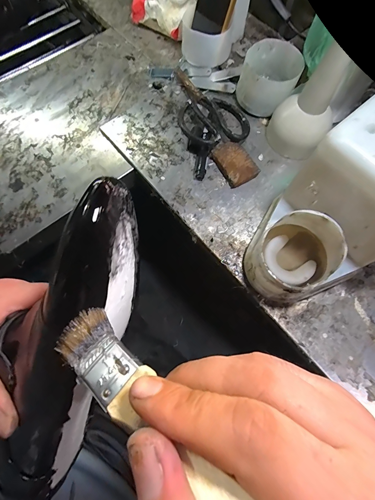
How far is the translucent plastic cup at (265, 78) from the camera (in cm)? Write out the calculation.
Endpoints: (284, 40), (250, 114)
True size ≈ 13.0 cm
Apparent size = √((284 - 250)² + (114 - 40)²) = 81 px
Focal length ≈ 270 px
Distance = focal length · true size / apparent size = 270 · 13.0 / 81 = 43.3 cm
